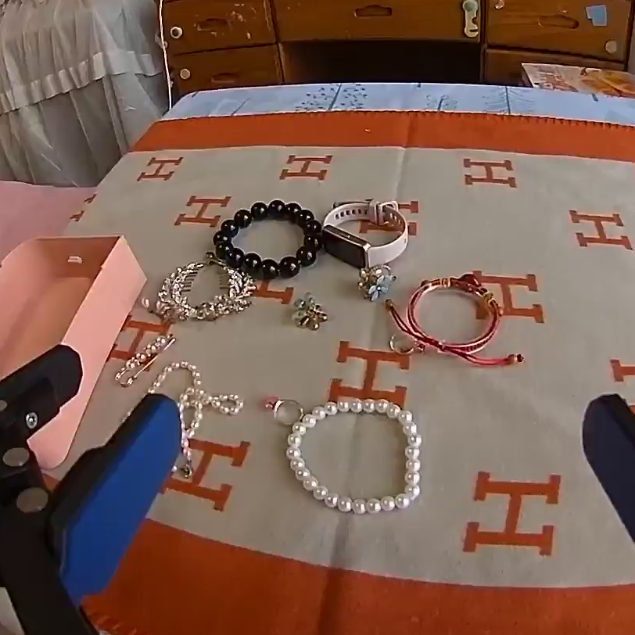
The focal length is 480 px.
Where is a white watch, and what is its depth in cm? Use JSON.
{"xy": [343, 246], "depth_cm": 34.6}
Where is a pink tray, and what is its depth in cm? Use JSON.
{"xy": [52, 292], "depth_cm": 34.9}
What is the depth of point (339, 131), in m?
0.499
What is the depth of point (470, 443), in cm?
24.5
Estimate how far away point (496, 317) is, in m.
0.300
